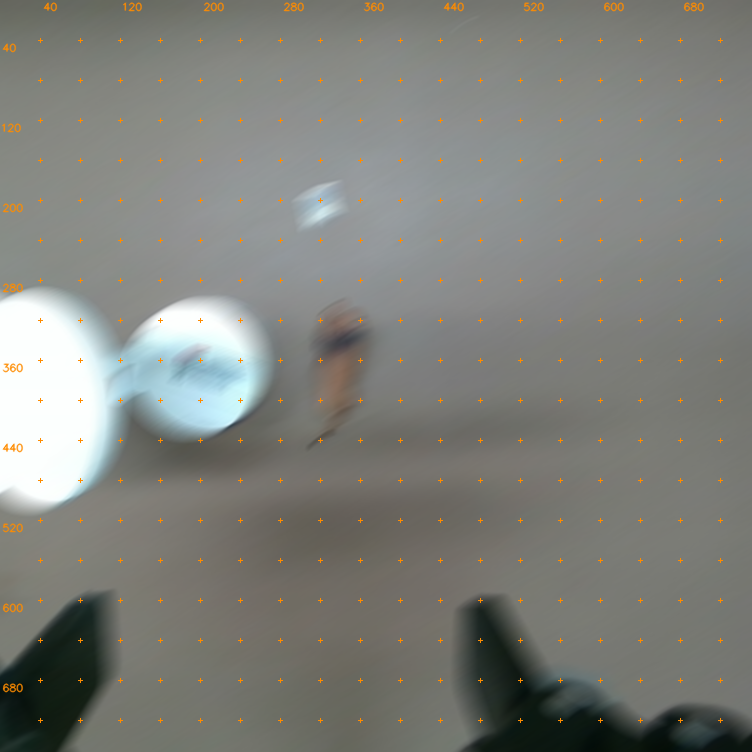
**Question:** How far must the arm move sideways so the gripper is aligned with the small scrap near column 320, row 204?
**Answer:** 0.2 inches to the right

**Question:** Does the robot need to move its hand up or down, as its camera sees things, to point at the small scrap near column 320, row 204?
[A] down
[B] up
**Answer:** B

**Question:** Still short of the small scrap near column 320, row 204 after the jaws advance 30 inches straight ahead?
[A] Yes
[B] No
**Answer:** B

